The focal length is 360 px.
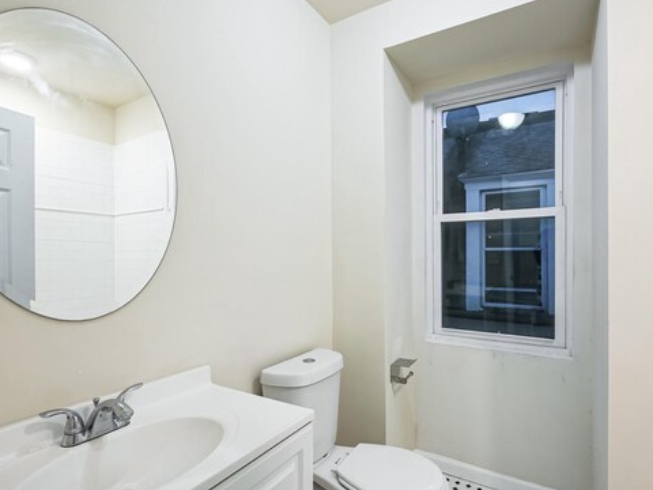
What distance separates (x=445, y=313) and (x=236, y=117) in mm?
1538

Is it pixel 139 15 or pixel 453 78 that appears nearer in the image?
pixel 139 15

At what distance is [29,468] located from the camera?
75 cm

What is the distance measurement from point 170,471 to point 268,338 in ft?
2.11

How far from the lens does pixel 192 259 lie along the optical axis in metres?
1.21

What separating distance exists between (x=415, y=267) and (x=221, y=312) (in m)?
1.22

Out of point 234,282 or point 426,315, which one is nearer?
point 234,282

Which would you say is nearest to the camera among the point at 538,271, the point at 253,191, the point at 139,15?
the point at 139,15

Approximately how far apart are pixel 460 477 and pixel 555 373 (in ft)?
2.59

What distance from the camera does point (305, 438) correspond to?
0.96 meters

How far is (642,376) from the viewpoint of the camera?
1.10 metres

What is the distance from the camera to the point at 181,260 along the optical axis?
3.87 ft

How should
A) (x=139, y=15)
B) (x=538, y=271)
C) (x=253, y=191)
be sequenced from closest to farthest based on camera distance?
(x=139, y=15) → (x=253, y=191) → (x=538, y=271)

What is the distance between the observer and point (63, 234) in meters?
0.94

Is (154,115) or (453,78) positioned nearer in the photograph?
(154,115)

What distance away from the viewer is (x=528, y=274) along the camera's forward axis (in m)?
1.84

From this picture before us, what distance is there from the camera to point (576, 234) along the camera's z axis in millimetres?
1685

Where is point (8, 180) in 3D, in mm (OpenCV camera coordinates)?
(-728, -145, 856)

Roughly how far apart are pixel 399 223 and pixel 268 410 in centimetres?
124

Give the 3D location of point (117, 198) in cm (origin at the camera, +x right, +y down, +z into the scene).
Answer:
(-60, -13, 106)

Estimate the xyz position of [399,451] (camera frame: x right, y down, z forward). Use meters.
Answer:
(0.30, 0.86, 1.42)

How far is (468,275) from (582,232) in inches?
23.1

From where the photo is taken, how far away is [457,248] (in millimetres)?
2044
